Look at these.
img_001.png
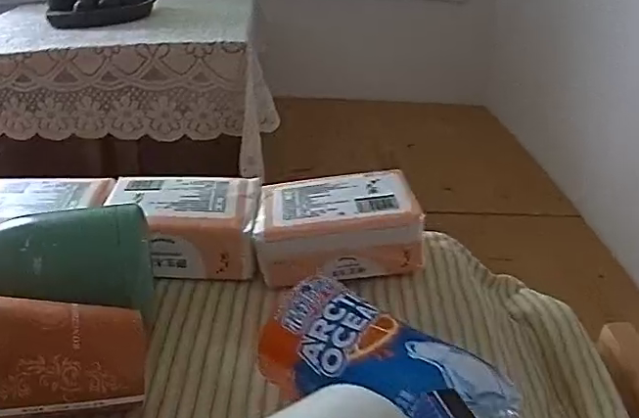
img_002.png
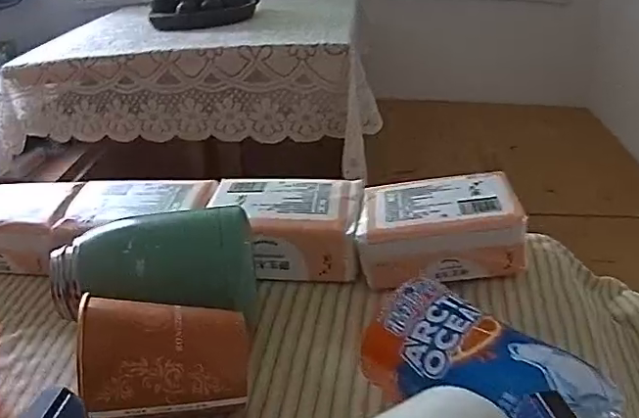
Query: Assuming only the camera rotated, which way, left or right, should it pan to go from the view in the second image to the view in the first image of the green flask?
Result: right
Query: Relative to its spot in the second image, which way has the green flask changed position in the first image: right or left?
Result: left
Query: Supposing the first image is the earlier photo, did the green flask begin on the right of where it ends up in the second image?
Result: no
